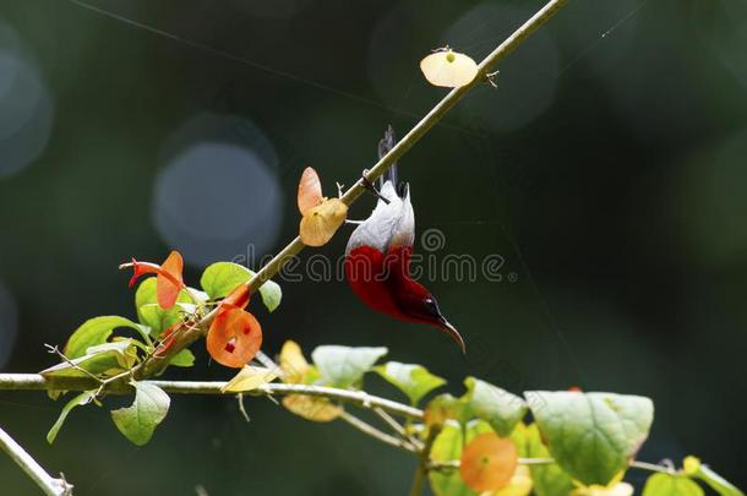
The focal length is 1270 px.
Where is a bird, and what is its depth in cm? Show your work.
Location: (391, 256)
Edge pixels: (386, 131), (405, 320)
Apparent size = √((405 − 386)² + (320 − 131)²) = 190 px
Real size ≈ 7.8 cm
Depth = focal length × real size / apparent size = 1270 × 7.8 / 190 = 52.1 cm
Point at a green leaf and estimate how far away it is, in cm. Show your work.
Location: (592, 430)
Edge pixels: (534, 418), (644, 440)
Apparent size = √((644 − 534)² + (440 − 418)²) = 112 px
Real size ≈ 5.3 cm
Depth = focal length × real size / apparent size = 1270 × 5.3 / 112 = 60.1 cm
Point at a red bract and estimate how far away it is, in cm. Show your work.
Location: (234, 331)
Edge pixels: (230, 366), (239, 285)
Apparent size = √((239 − 230)² + (366 − 285)²) = 81 px
Real size ≈ 3.4 cm
Depth = focal length × real size / apparent size = 1270 × 3.4 / 81 = 53.3 cm
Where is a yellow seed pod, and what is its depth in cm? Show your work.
Location: (448, 69)
Edge pixels: (420, 66), (476, 71)
Apparent size = √((476 − 420)² + (71 − 66)²) = 56 px
Real size ≈ 2.4 cm
Depth = focal length × real size / apparent size = 1270 × 2.4 / 56 = 54.4 cm
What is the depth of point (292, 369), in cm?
76.8
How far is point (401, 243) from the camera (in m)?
0.520
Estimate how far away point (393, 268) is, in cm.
52.0
